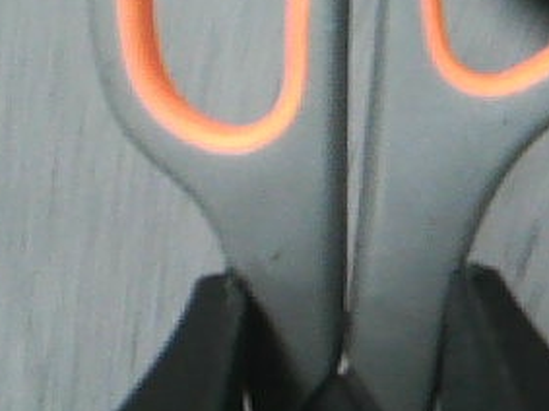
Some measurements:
Input: Based on this photo, what's the distance between point <171, 51> and point <222, 241>?
a: 75 mm b: 161 mm c: 16 mm d: 35 mm
Output: b
Input: Is point <206, 400> further back in the scene than point <505, 258>?
a: No b: Yes
Output: a
Input: how far away is point <127, 200> from point <505, 258>
a: 1010 mm b: 472 mm c: 103 mm d: 220 mm
Output: c
Input: I'm wondering how far point <526, 408> is from point <61, 12>.
a: 336 mm b: 537 mm c: 211 mm d: 132 mm
Output: c
Input: Check whether the distance from the camera to point <127, 200> is below 200 mm.
a: No b: Yes
Output: a
Input: i need the depth for point <526, 408>
a: 142 mm b: 49 mm c: 83 mm d: 241 mm
Output: c
Input: depth from camera for point <61, 12>
a: 265 mm b: 59 mm c: 161 mm d: 98 mm
Output: a
